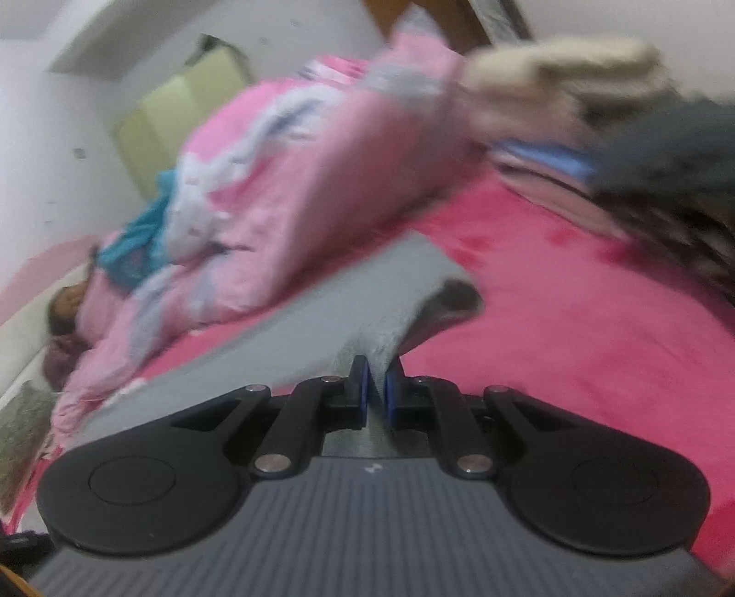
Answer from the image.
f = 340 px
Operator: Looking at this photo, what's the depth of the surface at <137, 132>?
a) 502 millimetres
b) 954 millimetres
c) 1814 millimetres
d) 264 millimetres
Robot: c) 1814 millimetres
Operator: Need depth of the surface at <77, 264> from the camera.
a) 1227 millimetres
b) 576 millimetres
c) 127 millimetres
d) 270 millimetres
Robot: a) 1227 millimetres
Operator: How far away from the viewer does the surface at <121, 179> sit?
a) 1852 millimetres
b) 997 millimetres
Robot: a) 1852 millimetres
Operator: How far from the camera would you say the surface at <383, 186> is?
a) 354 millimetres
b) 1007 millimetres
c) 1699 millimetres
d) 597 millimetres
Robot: d) 597 millimetres
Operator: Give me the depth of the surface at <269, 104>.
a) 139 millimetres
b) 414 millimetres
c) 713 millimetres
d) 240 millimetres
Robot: c) 713 millimetres
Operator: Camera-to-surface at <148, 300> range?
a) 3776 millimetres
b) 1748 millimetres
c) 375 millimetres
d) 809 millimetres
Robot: d) 809 millimetres
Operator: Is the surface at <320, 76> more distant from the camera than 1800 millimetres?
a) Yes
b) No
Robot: b) No
